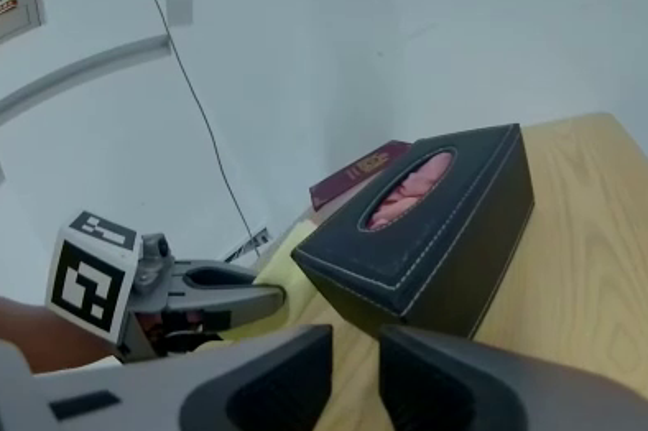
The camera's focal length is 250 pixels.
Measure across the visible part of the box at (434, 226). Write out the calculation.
Actual size ≈ 13.6 cm
Edge pixels: (386, 170), (492, 293)
Size in the image = √((492 - 386)² + (293 - 170)²) = 162 px
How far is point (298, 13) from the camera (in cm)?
51.0
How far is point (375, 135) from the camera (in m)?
0.581
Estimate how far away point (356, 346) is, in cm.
21.0
